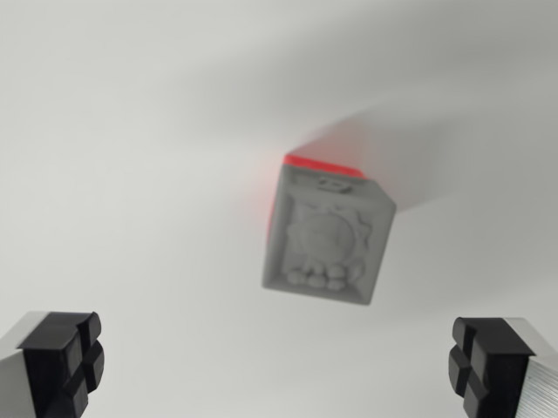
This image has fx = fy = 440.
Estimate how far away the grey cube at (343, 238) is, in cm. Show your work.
Real span: about 5.6 cm
Edges: (271, 225), (385, 246)
Span in pixels = sqrt((385 - 271)^2 + (246 - 225)^2) = 116 px
Distance = focal length * real span / span in pixels = 440 * 5.6 / 116 = 21.2 cm
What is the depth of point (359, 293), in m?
0.22
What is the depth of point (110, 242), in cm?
32.3
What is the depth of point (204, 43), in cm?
28.4
